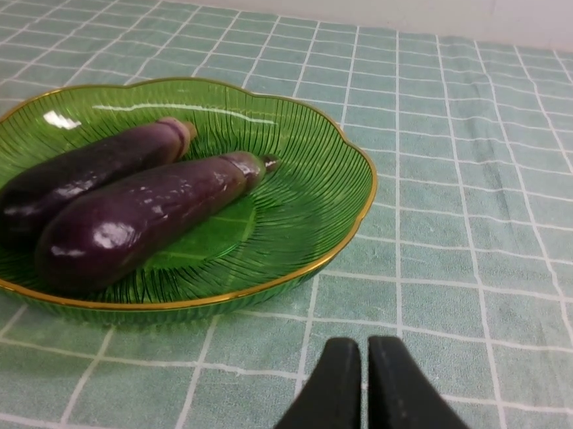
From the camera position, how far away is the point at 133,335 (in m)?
0.301

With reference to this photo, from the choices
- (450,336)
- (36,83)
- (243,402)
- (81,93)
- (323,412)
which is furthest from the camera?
(36,83)

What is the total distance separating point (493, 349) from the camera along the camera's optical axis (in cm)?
30.0

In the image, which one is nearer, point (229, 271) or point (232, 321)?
point (232, 321)

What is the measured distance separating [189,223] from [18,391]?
0.124 metres

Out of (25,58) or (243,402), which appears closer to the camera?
(243,402)

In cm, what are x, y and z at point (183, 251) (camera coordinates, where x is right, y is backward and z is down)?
(-6.0, -35.6, 2.2)

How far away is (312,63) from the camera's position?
2.036 feet

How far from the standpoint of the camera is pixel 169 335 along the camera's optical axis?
11.85 inches

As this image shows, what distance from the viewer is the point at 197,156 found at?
17.75 inches

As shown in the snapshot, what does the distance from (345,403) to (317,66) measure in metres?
0.554

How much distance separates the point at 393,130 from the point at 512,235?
159mm

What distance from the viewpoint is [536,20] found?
0.693 metres

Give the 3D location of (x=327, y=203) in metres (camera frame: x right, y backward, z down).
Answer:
(0.027, -0.392, -0.007)

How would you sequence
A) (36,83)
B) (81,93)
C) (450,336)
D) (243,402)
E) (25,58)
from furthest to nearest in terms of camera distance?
(25,58) → (36,83) → (81,93) → (450,336) → (243,402)

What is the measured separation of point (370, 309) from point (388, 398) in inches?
9.20

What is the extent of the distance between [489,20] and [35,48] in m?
0.496

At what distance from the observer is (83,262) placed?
11.65 inches

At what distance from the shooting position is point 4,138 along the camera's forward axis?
0.398 meters

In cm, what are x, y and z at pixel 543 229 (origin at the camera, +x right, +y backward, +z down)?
(17.4, -39.1, 1.0)

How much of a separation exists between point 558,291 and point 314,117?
8.08 inches

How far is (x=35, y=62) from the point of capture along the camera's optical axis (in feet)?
1.883

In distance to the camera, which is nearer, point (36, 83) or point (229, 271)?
point (229, 271)
